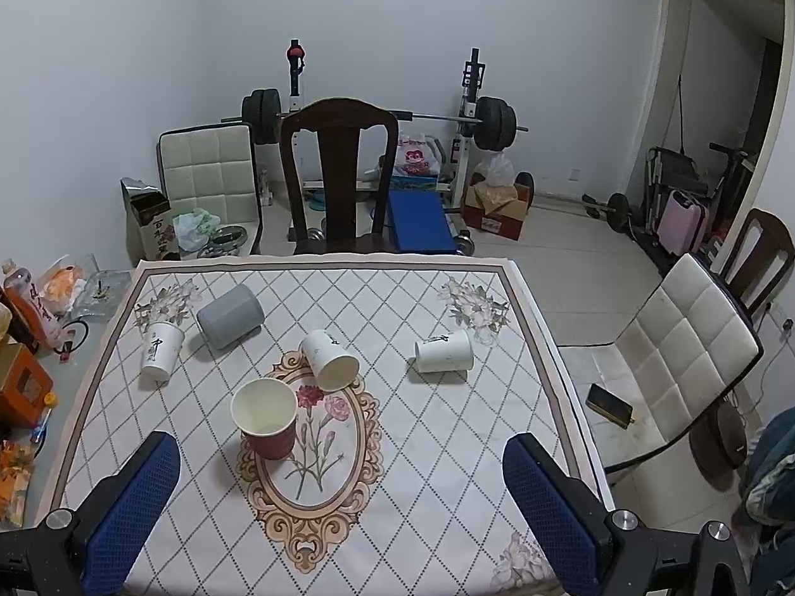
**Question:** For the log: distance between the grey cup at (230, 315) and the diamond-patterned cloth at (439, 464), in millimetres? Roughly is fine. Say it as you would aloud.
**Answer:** Four hundred twenty-seven millimetres

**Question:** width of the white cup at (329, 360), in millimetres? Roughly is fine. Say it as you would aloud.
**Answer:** Sixty-four millimetres

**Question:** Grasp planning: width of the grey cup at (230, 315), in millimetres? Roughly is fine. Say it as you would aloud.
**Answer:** Eighty-one millimetres

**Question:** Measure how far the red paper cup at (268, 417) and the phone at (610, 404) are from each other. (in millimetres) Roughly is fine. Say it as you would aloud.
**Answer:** Nine hundred seventy-nine millimetres

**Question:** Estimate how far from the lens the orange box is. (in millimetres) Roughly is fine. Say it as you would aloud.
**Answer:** Five hundred seventeen millimetres

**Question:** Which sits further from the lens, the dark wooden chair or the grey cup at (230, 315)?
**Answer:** The dark wooden chair

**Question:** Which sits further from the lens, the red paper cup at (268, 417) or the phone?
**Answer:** The phone

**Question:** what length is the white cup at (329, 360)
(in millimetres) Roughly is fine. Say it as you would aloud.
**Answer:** One hundred six millimetres

